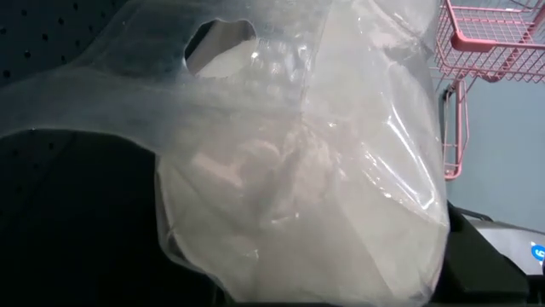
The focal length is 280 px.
Query: Which one is deeper in the image, pixel x=494, y=158 or pixel x=486, y=224?
Result: pixel x=494, y=158
Query: Which is more close to camera, pixel x=482, y=218 or pixel x=513, y=124?
Result: pixel x=482, y=218
Query: Guess how far pixel x=46, y=141 is from the lens. Answer in centimeters.
Result: 28.2 cm
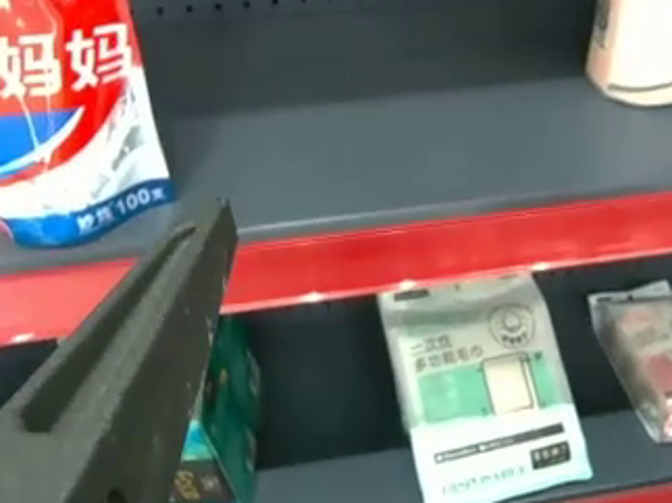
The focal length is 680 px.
Query: Which one is deeper in the image, pixel x=531, y=385 or pixel x=512, y=109?
Result: pixel x=531, y=385
Query: Which is more close to camera, pixel x=529, y=437 or pixel x=338, y=138?
Result: pixel x=338, y=138
Query: Guess how far pixel x=150, y=183 is from the lens. Answer in centimeters.
Result: 45.9 cm
